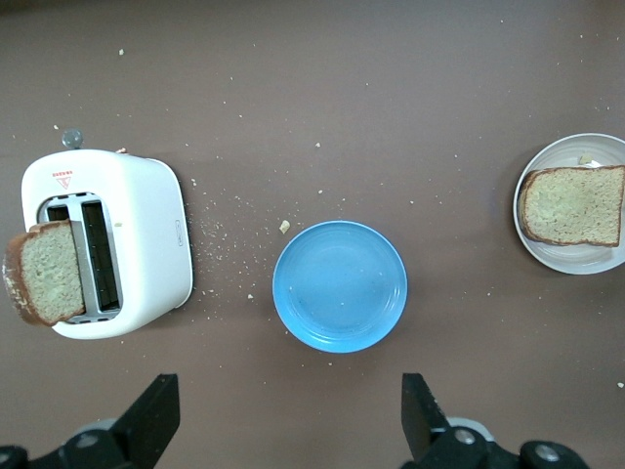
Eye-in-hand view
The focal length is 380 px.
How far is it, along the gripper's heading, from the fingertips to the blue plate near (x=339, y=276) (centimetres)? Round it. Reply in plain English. The along-axis distance from the fingertips to the blue plate near (x=339, y=276) works out to 41 centimetres.
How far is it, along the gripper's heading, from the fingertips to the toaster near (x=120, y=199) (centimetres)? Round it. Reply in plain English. The along-axis distance from the fingertips to the toaster near (x=120, y=199) works out to 27 centimetres.
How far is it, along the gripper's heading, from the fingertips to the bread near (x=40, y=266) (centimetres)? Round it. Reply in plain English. The along-axis distance from the fingertips to the bread near (x=40, y=266) works out to 22 centimetres.
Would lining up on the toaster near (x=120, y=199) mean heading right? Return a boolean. False
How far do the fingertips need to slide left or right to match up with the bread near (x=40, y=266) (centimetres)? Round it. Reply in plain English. To line the gripper up with the bread near (x=40, y=266), it needs to move 27 centimetres left.
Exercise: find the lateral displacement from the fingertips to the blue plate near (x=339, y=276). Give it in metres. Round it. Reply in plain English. The lateral move that lines the hand up with the blue plate near (x=339, y=276) is 0.05 metres right.
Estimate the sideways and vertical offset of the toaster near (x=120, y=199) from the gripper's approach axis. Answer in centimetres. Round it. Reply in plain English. Aligning the claw with the toaster near (x=120, y=199) in gripper coordinates takes 21 centimetres left and 8 centimetres up.
